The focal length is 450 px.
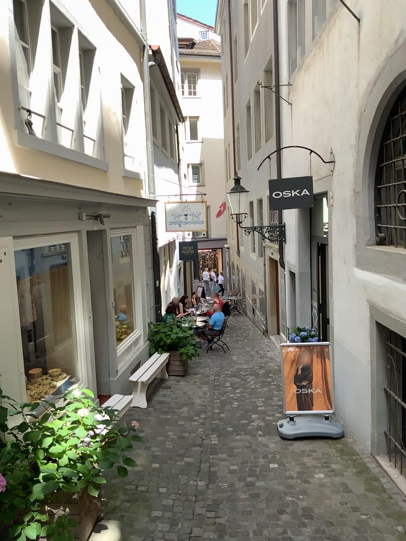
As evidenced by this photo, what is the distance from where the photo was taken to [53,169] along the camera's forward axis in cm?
472

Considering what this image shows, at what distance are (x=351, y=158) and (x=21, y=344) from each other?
377cm

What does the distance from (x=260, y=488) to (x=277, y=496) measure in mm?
208

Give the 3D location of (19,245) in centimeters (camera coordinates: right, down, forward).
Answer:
(-173, -22, 422)

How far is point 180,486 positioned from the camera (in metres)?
4.41

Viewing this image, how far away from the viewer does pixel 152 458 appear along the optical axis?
4969 millimetres

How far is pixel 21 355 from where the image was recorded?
4.08 metres

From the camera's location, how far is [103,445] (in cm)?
379

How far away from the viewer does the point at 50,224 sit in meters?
4.73

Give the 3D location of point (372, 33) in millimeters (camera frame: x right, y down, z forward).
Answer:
(1509, -2109, 4043)

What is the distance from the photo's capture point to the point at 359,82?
4316 millimetres

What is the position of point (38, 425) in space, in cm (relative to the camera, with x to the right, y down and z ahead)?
(-126, 118, 342)

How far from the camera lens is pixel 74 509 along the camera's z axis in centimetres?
345

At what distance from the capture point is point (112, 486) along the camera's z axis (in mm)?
4340

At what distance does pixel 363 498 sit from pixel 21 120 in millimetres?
4672
